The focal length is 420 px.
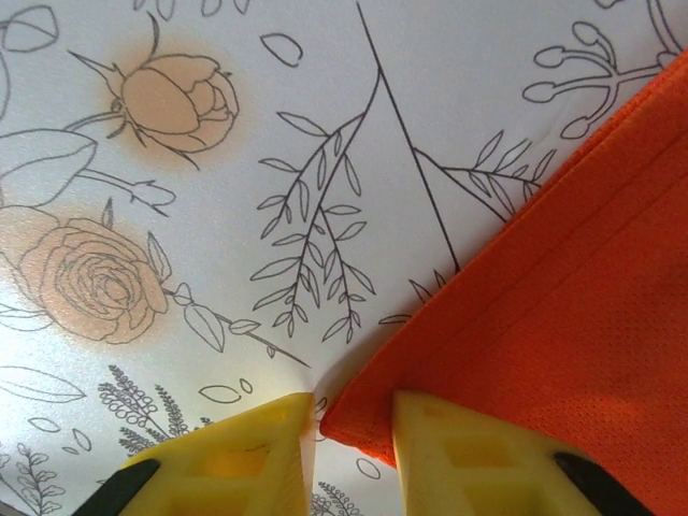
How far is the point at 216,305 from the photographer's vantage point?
0.084 m

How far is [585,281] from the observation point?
3.14 inches

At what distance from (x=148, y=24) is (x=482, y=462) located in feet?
0.300

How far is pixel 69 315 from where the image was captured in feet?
0.277

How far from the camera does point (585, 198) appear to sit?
74mm

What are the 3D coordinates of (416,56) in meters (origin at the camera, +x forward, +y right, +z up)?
(0.068, 0.011, 0.033)

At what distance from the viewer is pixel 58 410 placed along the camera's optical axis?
0.093 m

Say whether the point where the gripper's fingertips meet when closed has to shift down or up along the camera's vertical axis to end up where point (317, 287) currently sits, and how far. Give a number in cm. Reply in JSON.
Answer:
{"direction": "up", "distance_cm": 2.9}

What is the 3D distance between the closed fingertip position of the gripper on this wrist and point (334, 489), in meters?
0.024

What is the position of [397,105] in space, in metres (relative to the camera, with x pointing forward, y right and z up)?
(0.070, 0.008, 0.026)

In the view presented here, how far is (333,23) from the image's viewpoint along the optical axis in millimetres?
66

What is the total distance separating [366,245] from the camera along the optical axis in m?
0.079

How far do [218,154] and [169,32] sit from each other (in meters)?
0.020

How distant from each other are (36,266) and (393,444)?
0.082m

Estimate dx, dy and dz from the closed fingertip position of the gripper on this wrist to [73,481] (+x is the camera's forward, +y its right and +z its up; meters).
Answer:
(0.007, -0.069, -0.020)

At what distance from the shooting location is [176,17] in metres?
0.065

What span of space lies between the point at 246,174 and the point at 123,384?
55mm

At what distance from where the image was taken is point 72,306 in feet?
0.275

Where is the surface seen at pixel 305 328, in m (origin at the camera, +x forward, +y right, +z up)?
(0.086, -0.009, -0.014)

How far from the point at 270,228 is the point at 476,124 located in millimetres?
41

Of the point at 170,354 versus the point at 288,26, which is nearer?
the point at 288,26

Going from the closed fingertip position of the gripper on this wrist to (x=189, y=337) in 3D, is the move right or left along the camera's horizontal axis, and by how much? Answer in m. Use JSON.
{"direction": "left", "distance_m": 0.034}

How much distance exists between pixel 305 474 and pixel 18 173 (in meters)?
0.077
